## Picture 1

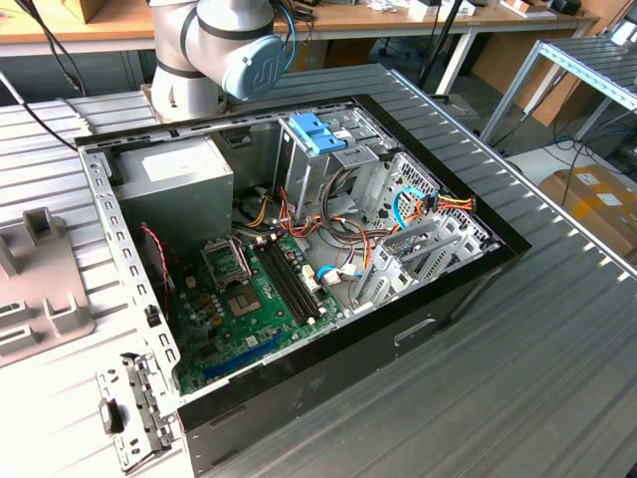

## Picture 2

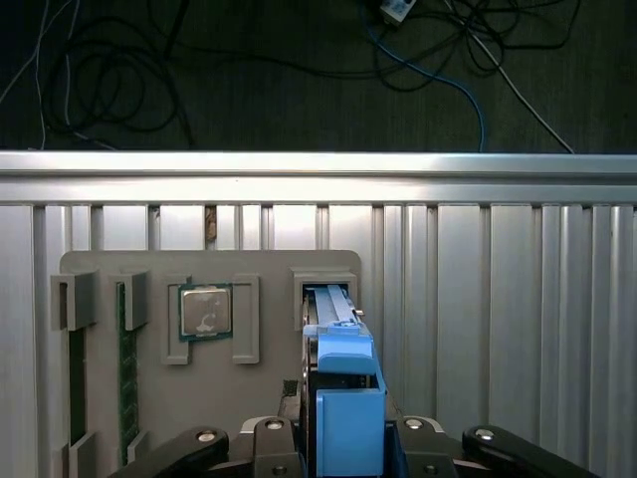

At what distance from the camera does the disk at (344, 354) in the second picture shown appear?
11.5 centimetres
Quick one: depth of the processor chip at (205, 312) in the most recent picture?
26.1 centimetres
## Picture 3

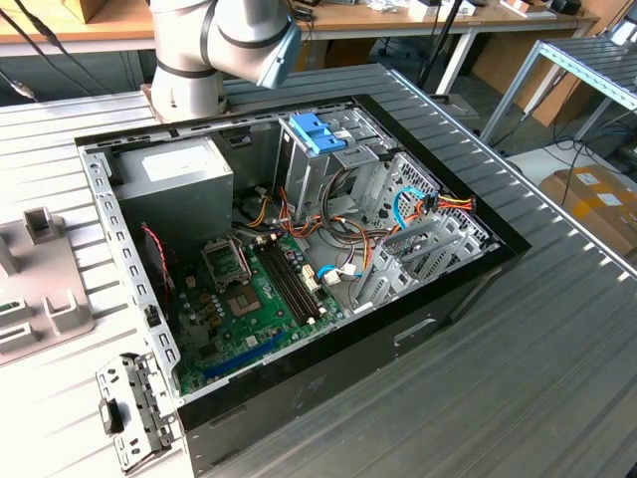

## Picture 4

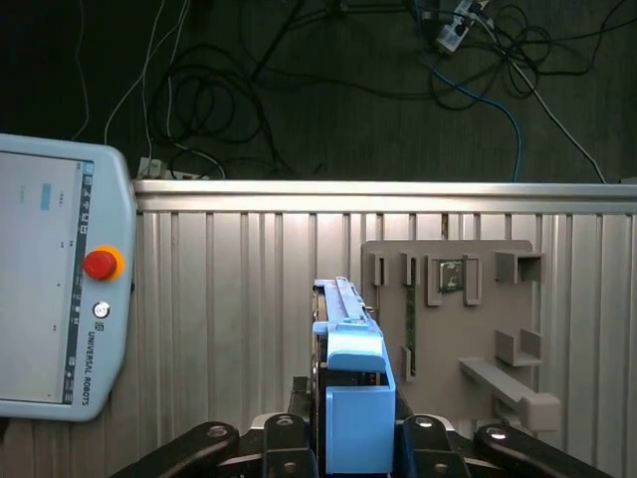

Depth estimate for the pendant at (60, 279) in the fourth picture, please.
41.2 centimetres
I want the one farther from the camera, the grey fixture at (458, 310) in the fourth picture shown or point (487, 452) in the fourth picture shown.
The grey fixture at (458, 310) in the fourth picture shown
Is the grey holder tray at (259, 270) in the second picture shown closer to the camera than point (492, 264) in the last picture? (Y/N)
Y
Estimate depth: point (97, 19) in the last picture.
119.0 centimetres
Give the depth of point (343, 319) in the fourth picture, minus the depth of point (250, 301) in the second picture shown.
-12.7 centimetres
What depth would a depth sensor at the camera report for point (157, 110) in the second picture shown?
107.7 centimetres
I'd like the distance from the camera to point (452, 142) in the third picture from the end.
111.0 centimetres
